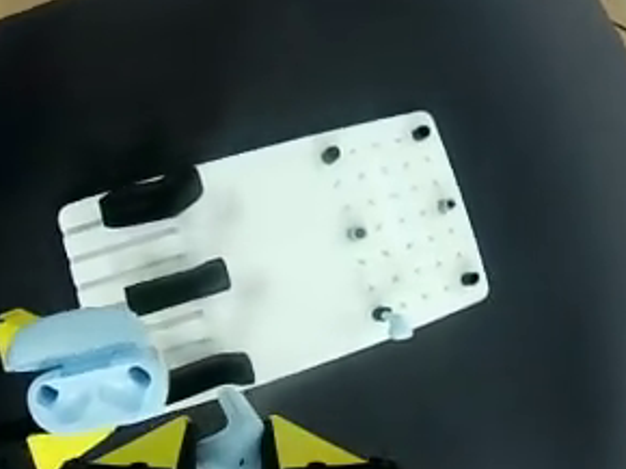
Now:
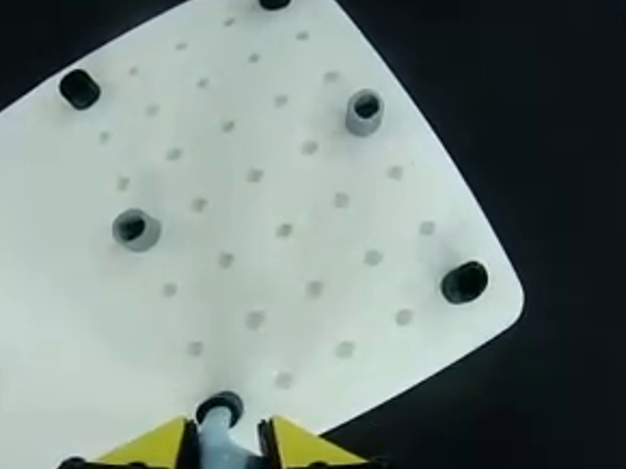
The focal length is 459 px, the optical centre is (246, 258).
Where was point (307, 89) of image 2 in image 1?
[425, 186]
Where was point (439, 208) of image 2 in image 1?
[464, 249]
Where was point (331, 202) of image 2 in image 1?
[427, 238]
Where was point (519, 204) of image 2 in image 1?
[491, 252]
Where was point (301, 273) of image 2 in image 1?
[414, 264]
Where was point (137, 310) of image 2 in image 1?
[349, 267]
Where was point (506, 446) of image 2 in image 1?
[473, 349]
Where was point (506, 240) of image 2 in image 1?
[484, 266]
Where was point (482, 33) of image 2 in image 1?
[495, 171]
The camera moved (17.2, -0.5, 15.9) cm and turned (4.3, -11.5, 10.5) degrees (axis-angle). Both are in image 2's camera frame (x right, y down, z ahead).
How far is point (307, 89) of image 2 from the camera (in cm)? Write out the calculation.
Match in image 1: (425, 186)
Lens distortion: too large to triangulate
Depth by eye: about 14.5 cm
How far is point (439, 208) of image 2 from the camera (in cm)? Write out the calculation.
Match in image 1: (464, 249)
Lens distortion: too large to triangulate
Depth by eye: about 13.3 cm
